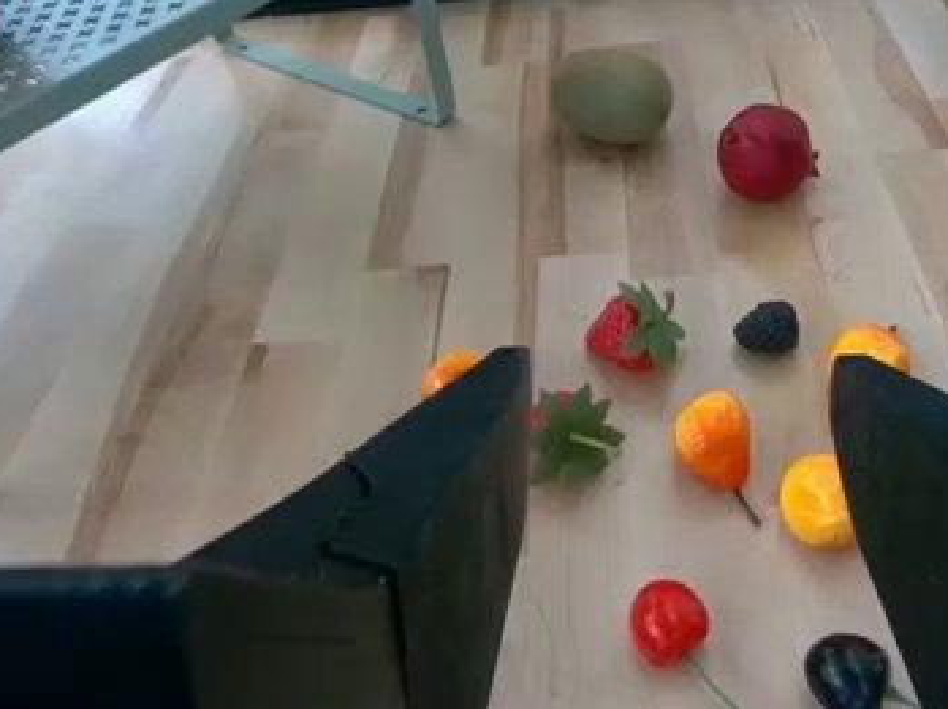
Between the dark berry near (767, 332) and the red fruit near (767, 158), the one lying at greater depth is the red fruit.
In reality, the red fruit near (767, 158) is 4.3 cm wide.
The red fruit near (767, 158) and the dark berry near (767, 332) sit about 9.8 cm from each other.
